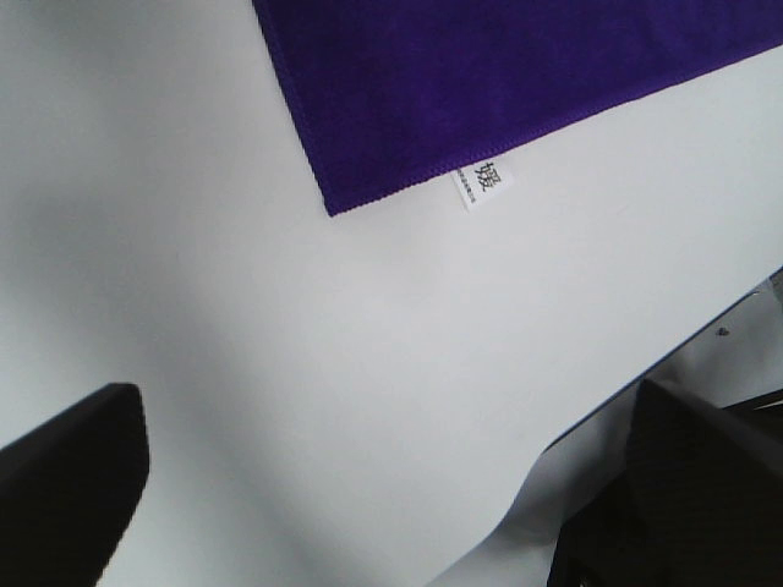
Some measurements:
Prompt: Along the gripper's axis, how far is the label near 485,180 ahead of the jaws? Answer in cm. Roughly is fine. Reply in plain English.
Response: To be level with the label near 485,180, the gripper must still advance 16cm.

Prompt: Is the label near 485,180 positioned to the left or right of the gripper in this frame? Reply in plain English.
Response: To center on the label near 485,180, the arm must translate right.

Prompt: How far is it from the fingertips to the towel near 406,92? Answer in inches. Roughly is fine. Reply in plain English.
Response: Measured at the fingertips, my distance to the towel near 406,92 is 6in.

